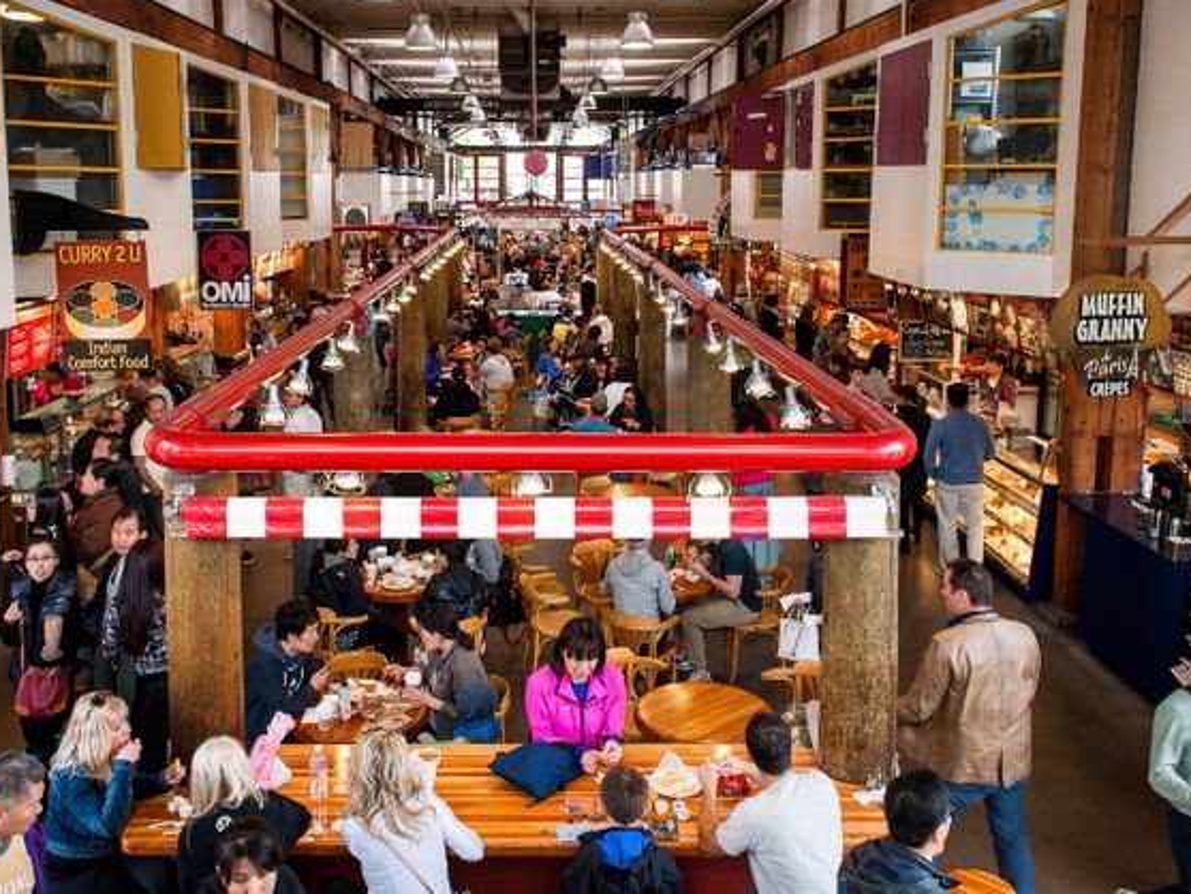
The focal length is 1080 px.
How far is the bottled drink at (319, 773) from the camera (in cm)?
464.8
